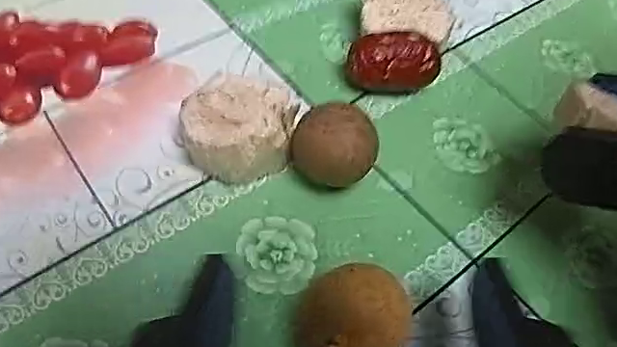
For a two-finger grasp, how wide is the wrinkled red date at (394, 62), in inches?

About 0.8 in

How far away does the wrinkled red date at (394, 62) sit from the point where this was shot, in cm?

About 17.6 cm

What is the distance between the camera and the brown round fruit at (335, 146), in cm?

About 14.5 cm

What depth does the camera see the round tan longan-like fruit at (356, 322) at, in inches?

About 4.5 in

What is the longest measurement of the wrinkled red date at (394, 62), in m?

About 0.030 m

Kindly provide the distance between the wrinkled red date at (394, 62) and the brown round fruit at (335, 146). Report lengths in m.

About 0.042 m

